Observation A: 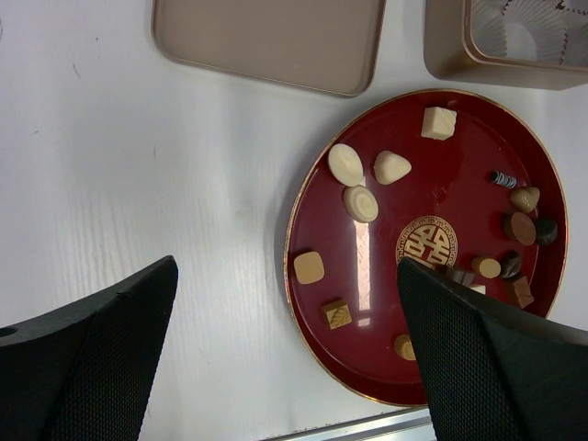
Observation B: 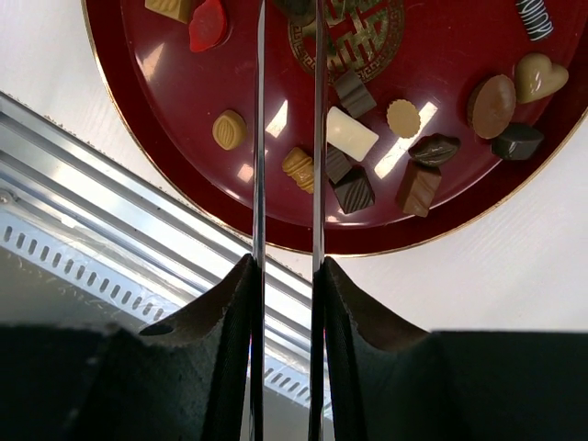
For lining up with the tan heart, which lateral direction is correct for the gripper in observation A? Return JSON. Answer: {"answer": "right"}
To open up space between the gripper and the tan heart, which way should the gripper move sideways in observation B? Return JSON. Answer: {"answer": "left"}
